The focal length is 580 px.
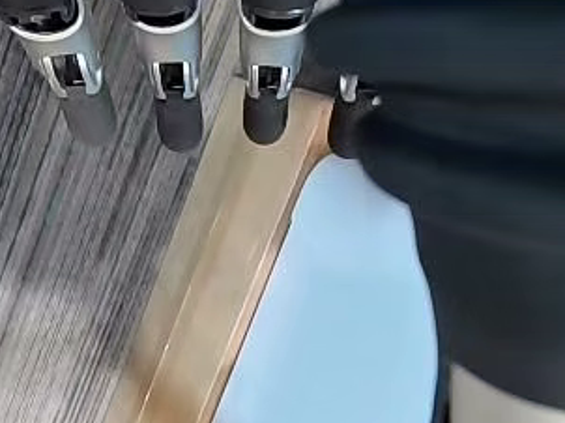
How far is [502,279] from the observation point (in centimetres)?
6.5

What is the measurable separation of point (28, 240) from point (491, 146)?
1.778ft

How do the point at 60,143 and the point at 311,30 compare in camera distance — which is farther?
the point at 60,143

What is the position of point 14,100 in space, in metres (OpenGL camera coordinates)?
(-0.234, 0.097, -0.498)

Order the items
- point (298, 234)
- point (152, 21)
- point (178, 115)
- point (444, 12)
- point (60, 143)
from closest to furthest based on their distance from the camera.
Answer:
point (444, 12) < point (152, 21) < point (178, 115) < point (298, 234) < point (60, 143)

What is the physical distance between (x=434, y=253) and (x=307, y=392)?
1.126ft

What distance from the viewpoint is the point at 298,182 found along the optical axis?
46.3cm

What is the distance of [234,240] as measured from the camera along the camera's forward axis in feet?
1.676

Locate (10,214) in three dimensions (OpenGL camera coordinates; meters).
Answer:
(-0.253, -0.002, -0.520)

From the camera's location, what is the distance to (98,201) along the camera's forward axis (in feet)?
1.831

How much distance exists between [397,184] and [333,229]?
35.4cm

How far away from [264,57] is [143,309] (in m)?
0.502

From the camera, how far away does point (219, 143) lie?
588 mm

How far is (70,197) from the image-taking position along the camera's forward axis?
543 millimetres

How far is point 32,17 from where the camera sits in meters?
0.115

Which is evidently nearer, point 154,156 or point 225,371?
point 225,371

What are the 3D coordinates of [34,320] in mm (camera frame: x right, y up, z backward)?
(-249, -110, -557)

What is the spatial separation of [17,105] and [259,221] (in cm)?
23.5

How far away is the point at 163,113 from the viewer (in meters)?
0.178

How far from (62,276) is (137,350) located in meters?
0.116

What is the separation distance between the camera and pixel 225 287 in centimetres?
50.2

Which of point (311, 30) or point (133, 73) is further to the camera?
point (133, 73)

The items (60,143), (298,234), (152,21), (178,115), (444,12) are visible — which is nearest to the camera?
(444,12)
